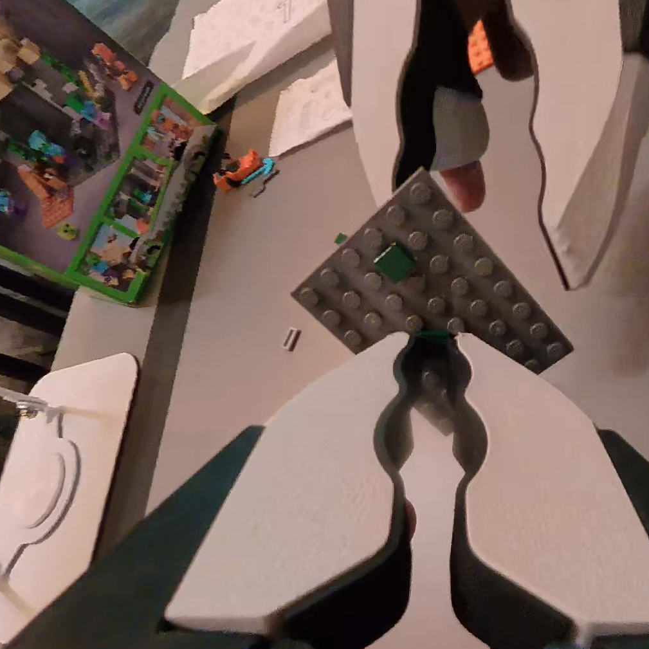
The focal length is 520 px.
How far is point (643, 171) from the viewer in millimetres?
247

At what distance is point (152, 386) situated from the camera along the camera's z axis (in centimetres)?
45.0

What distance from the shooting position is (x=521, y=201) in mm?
289

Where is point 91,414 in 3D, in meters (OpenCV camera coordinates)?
(-0.186, 0.080, 0.482)

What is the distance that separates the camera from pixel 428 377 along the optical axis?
0.144m

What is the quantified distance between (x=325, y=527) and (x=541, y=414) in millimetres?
46

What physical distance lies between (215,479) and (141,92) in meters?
0.488

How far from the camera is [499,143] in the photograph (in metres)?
0.317

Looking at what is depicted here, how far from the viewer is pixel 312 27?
0.481m

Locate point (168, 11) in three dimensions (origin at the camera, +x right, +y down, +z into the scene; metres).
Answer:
(-0.740, -1.587, 3.123)

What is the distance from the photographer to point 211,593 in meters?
0.067

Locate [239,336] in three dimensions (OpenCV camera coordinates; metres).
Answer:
(-0.057, 0.012, 0.405)

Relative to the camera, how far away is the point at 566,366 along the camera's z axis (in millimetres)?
231

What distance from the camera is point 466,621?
68mm
